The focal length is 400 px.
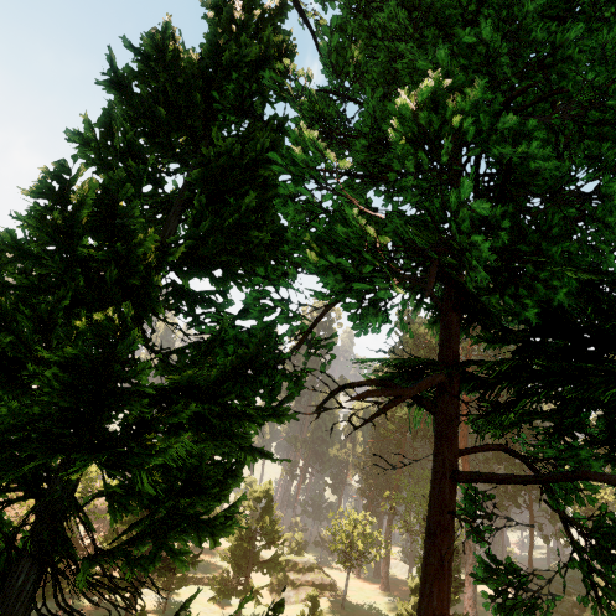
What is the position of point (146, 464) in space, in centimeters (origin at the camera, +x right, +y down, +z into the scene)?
(-176, 171, 456)

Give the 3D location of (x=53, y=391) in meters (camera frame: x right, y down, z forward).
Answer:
(-2.90, 0.94, 4.76)

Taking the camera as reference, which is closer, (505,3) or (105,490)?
(105,490)

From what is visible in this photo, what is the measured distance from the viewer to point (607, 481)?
15.1ft

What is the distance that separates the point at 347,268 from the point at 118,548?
20.6ft

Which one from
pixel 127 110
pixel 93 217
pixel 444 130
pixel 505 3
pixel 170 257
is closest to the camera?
pixel 444 130

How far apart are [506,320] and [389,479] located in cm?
6098

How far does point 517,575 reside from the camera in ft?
26.3

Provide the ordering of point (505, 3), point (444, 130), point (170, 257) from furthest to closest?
1. point (505, 3)
2. point (170, 257)
3. point (444, 130)

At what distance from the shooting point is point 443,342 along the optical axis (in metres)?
8.66

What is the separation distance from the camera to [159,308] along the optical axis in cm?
693

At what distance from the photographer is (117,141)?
288 inches

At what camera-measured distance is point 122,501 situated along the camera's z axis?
7.28 metres

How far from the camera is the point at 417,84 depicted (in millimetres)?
6572

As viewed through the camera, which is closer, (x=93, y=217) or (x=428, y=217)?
(x=93, y=217)

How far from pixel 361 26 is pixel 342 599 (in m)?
54.3

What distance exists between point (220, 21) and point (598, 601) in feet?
52.4

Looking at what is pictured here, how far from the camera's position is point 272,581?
5197 centimetres

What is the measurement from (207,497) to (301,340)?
136 inches

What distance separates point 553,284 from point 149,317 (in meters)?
6.73

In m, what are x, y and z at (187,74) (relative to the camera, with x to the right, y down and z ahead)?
(-2.71, -5.34, 9.04)

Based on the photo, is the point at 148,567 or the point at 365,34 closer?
the point at 148,567

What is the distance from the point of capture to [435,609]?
7.24 metres
